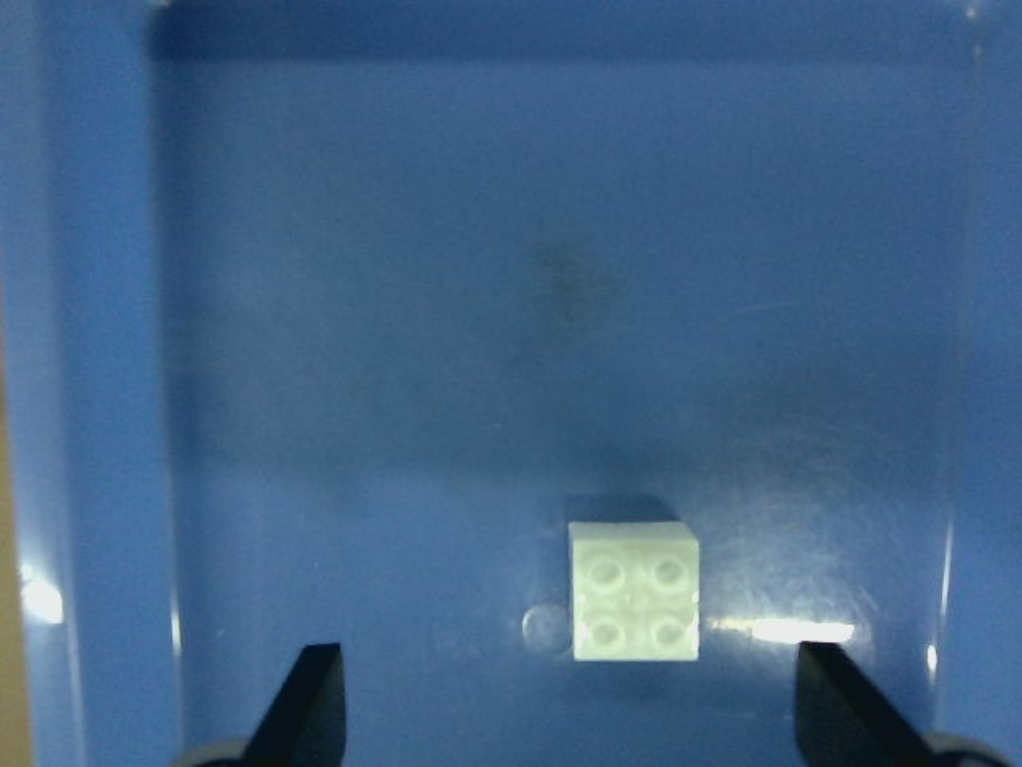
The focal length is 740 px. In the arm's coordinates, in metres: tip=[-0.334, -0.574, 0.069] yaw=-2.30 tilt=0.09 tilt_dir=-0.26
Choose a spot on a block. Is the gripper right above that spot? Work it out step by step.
Block: pixel (633, 568)
Going straight down, the gripper lands at: (567, 577)
Gap right in the picture ≈ 0.019 m
Gap up in the picture ≈ 0.002 m
Picture right, in the arm's axes = (cos(yaw), sin(yaw)) = (cos(-2.30), sin(-2.30)) = (-0.666, -0.746)
Picture up, in the arm's axes = (-sin(yaw), cos(yaw)) = (0.746, -0.666)
Move = gap right * picture right + gap up * picture up = 0.019 * (-0.666, -0.746) + 0.002 * (0.746, -0.666) = (-0.011, -0.016) m
Target = tip + move = (-0.334, -0.574) + (-0.011, -0.016) = (-0.345, -0.590) m
Length of the move = sqrt((-0.011)^2 + (-0.016)^2) = 0.019 m
Lined up (within 0.02 m)? 0.019 < 0.02, so yes
